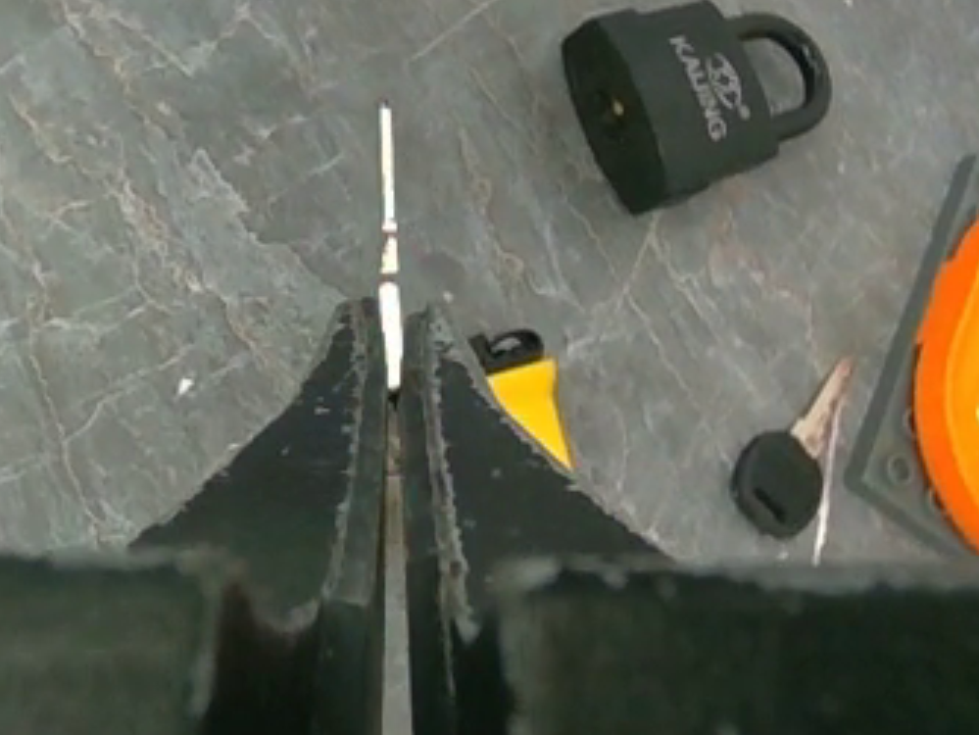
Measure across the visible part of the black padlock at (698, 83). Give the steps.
Real span ≈ 5.2 cm
Endpoints: (664, 9), (739, 172)
Span in the image = sqrt((739 - 664)^2 + (172 - 9)^2) = 179 px
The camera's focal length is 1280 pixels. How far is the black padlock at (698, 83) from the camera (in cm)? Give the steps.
Depth = focal length * real span / span in the image = 1280 * 5.2 / 179 = 37.2 cm
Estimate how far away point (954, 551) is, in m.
0.373
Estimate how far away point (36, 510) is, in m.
0.290
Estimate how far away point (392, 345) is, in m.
0.129
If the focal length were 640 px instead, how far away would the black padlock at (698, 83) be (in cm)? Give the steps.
Depth = focal length * real span / span in the image = 640 * 5.2 / 179 = 18.6 cm
